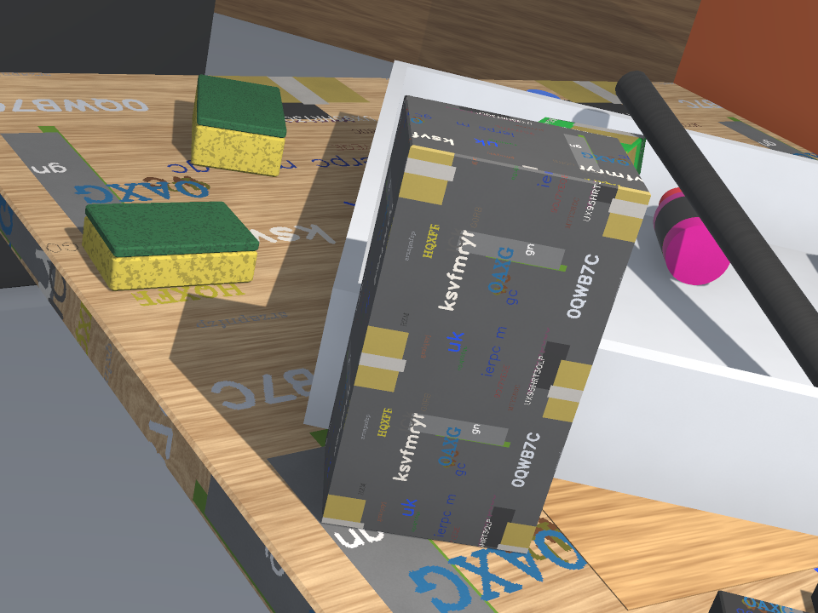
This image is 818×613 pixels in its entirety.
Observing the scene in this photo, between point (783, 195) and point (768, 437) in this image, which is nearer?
point (768, 437)

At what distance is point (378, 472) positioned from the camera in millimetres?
472

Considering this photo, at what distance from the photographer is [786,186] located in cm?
88.5

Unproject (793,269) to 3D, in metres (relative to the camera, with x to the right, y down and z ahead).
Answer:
(0.294, -0.028, 0.869)

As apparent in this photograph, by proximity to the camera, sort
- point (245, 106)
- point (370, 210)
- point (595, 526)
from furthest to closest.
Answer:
1. point (245, 106)
2. point (370, 210)
3. point (595, 526)

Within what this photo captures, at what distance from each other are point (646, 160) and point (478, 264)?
0.49 meters

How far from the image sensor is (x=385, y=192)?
0.46 m

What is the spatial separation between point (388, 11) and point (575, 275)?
12.318 ft

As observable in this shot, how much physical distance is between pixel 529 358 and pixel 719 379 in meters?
0.12

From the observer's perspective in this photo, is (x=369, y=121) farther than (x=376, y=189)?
Yes

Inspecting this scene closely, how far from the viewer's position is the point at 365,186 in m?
0.63

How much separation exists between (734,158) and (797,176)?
52 millimetres

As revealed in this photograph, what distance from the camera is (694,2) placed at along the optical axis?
12.514 feet

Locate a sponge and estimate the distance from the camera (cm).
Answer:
(168, 244), 61.9 cm

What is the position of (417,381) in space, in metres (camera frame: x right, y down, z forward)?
(0.003, 0.030, 0.452)

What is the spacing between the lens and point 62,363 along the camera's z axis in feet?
6.46

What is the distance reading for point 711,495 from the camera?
0.55 m

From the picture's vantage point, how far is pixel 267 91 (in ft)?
2.81
